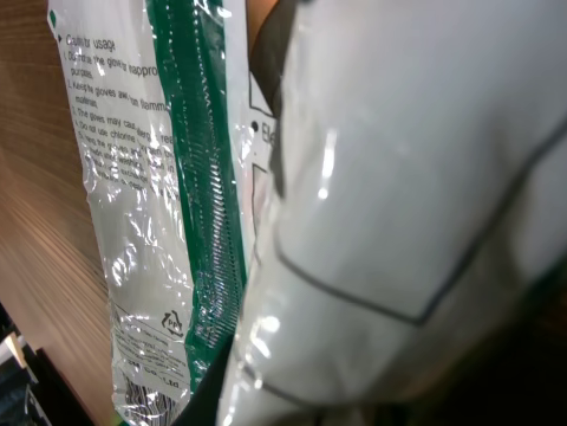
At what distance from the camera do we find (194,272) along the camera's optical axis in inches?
4.33

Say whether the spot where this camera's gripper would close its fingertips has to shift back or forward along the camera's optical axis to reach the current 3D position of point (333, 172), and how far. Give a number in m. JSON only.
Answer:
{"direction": "back", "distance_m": 0.034}

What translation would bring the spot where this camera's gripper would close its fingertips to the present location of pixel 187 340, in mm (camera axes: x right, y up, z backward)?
(-25, -7, -29)

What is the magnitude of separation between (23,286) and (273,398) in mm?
391

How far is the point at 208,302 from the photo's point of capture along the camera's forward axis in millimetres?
109

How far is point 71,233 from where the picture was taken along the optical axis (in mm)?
187

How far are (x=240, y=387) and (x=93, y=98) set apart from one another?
0.098 m

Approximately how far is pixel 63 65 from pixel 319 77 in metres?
0.105

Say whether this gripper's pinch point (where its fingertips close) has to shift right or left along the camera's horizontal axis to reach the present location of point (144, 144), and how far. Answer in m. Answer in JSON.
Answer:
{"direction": "left", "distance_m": 0.033}

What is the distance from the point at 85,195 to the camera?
154 millimetres

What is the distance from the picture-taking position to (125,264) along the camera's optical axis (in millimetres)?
137

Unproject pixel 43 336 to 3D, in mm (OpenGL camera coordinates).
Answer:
(-248, -128, -377)

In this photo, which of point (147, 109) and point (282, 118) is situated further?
point (147, 109)

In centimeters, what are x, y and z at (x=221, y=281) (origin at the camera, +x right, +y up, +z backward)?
(-1.7, -1.8, -10.3)

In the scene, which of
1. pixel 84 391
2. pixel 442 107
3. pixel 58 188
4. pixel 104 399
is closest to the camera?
pixel 442 107

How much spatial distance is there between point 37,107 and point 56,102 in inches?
0.96

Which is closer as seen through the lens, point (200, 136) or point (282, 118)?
point (282, 118)

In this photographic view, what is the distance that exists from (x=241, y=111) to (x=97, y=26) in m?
0.057

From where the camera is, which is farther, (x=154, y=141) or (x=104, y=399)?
(x=104, y=399)

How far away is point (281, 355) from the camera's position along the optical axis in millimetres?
64

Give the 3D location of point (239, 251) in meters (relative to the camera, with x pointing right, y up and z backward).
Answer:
(-0.011, -0.009, -0.094)

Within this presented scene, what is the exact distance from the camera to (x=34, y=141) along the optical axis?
6.92 inches

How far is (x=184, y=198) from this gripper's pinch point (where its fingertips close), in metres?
0.044

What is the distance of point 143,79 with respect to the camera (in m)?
0.098

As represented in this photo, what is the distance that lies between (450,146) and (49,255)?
0.254 metres

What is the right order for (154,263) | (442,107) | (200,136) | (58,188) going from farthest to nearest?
(58,188) → (154,263) → (200,136) → (442,107)

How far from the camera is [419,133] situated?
5.4 cm
